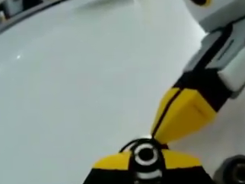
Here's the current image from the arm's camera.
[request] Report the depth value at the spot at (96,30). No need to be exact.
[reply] 40 centimeters
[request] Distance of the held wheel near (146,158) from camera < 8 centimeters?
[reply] no
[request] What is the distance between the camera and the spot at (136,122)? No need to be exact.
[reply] 18 centimeters
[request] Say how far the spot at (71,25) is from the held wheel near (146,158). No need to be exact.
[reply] 50 centimeters
